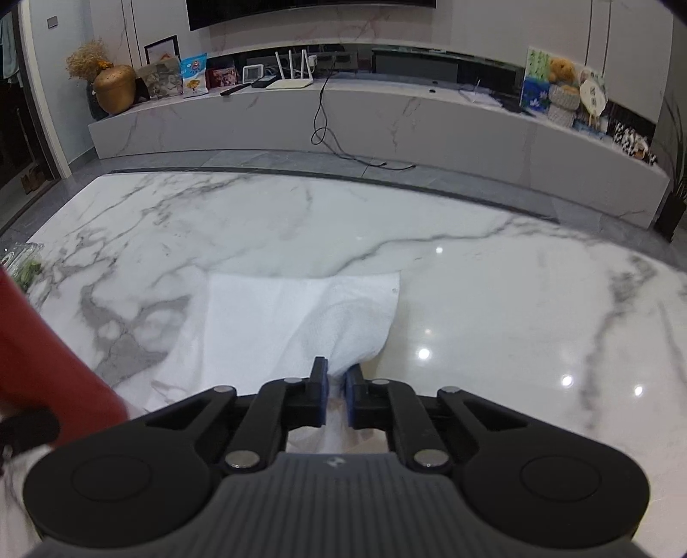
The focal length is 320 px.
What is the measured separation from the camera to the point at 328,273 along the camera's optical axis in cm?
24.8

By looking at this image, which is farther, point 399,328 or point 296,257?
point 296,257

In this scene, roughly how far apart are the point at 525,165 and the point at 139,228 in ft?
4.139

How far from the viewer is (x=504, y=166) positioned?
1.067 metres

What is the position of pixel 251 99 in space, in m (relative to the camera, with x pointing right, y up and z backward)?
(-0.369, 0.814, -1.172)

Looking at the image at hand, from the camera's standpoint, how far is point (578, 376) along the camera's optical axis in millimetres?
173

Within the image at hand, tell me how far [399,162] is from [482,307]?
1139 mm

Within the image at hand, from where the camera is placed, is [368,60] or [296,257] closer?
[296,257]

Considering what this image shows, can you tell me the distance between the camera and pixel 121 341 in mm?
207

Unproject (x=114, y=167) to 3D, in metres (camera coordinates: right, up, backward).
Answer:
(-1.353, 0.741, -1.502)

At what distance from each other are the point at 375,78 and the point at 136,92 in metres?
1.523

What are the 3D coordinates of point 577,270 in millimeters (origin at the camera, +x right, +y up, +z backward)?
(227, 18, -242)

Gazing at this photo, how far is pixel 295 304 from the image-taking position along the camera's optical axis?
19.5 centimetres

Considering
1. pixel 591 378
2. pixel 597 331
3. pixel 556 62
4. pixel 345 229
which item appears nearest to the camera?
pixel 591 378

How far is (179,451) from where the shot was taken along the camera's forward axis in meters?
0.053

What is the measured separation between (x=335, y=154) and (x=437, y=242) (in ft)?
3.719

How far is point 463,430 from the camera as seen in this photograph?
0.068m

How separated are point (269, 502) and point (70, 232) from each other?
18.51 inches

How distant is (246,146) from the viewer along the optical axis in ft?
4.416

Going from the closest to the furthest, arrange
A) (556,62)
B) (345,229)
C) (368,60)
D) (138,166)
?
(345,229)
(556,62)
(368,60)
(138,166)

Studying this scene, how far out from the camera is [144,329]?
0.215m

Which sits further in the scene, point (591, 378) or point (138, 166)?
point (138, 166)

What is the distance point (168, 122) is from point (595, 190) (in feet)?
6.682
